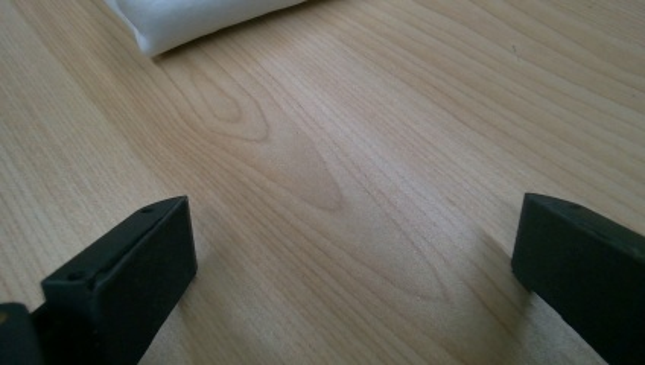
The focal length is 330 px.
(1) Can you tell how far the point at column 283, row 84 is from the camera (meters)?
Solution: 0.129 meters
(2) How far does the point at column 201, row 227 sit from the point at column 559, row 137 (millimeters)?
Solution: 127 millimeters
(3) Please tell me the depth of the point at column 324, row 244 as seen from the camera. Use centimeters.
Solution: 10.0 centimeters
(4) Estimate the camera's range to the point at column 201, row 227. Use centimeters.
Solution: 10.2 centimeters
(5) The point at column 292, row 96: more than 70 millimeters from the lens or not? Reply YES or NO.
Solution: YES
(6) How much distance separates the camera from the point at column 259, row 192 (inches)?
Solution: 4.2 inches
